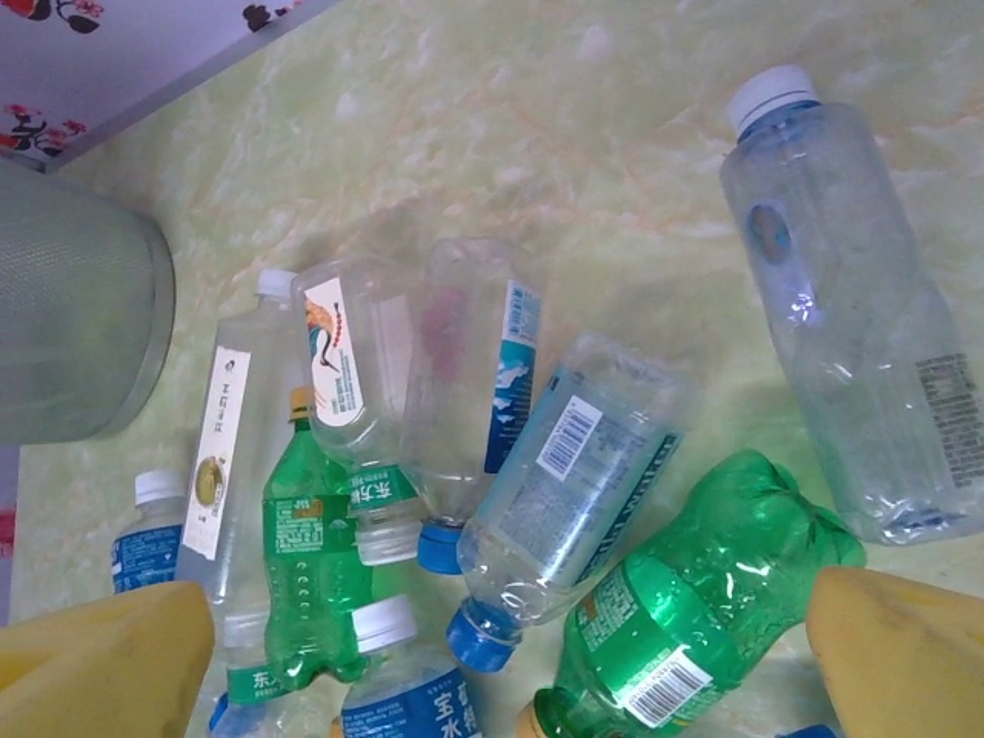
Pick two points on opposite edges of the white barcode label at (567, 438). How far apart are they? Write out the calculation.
Real size ~ 3.3 cm
Edges: (549, 472), (588, 403)
Size in the image = sqrt((588 - 549)**2 + (472 - 403)**2) = 79 px
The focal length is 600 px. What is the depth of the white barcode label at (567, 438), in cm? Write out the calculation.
Depth = focal length * real size / size in the image = 600 * 3.3 / 79 = 25.1 cm
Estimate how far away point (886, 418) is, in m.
0.197
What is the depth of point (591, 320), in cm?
30.7
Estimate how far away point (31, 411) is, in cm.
44.0
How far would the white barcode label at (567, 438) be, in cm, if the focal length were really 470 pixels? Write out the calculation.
Depth = focal length * real size / size in the image = 470 * 3.3 / 79 = 19.6 cm
